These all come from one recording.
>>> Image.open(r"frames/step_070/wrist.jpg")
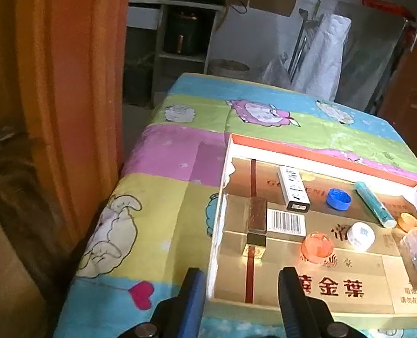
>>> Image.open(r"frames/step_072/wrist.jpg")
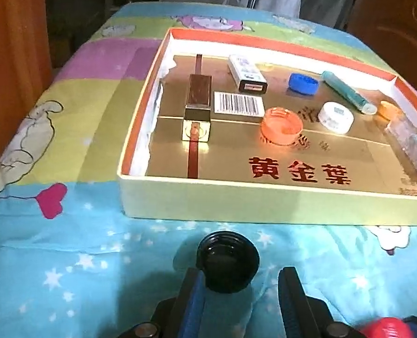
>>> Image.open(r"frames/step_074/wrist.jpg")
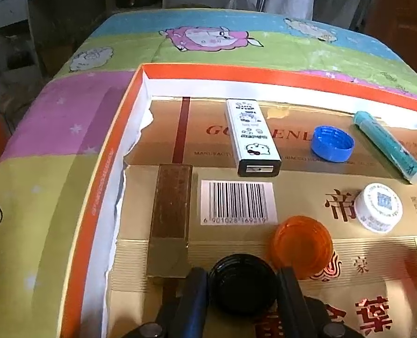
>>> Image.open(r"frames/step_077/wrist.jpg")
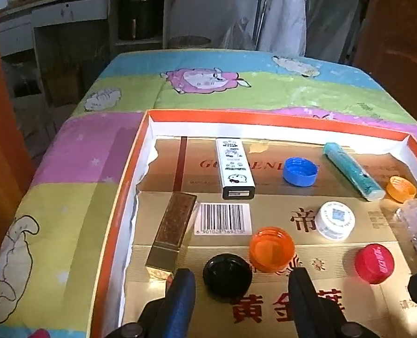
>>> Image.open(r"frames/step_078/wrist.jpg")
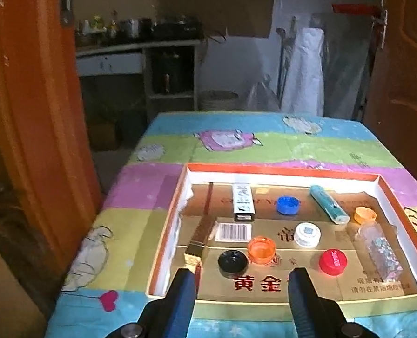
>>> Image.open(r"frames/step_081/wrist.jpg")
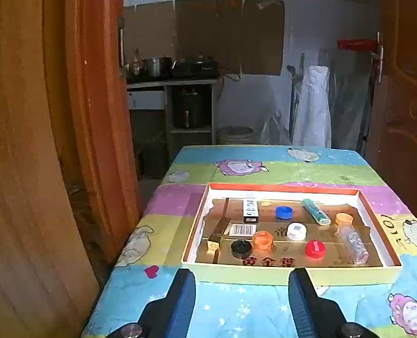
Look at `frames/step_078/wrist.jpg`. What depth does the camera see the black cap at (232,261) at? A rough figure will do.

As far as I can tell, the black cap at (232,261) is 0.28 m from the camera.

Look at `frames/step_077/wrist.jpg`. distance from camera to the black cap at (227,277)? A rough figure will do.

The distance between the lens and the black cap at (227,277) is 0.16 m.

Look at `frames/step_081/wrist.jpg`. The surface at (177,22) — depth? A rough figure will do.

The distance from the camera to the surface at (177,22) comes out to 2.17 m.

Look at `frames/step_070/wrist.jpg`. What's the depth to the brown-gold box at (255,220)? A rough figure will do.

The camera is separated from the brown-gold box at (255,220) by 0.26 m.

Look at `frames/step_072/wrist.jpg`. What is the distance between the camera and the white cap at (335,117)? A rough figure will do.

The range from the camera to the white cap at (335,117) is 0.22 m.

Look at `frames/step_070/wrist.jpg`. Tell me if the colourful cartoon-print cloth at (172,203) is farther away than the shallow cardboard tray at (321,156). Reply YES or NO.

NO

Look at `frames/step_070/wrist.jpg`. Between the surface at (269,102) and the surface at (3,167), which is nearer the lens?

The surface at (3,167) and the surface at (269,102) differ in depth, and the closer of them is the surface at (3,167).

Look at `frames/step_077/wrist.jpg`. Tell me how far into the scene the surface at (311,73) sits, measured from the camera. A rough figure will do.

From the lens, the surface at (311,73) is about 0.49 m away.

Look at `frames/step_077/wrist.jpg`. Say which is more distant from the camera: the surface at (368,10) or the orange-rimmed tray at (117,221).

Comparing the orange-rimmed tray at (117,221) and the surface at (368,10), the more distant object is the surface at (368,10).

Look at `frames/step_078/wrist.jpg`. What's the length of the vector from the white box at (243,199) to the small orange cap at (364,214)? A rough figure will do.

In the real scene, the white box at (243,199) and the small orange cap at (364,214) are separated by 0.16 m, point to point.

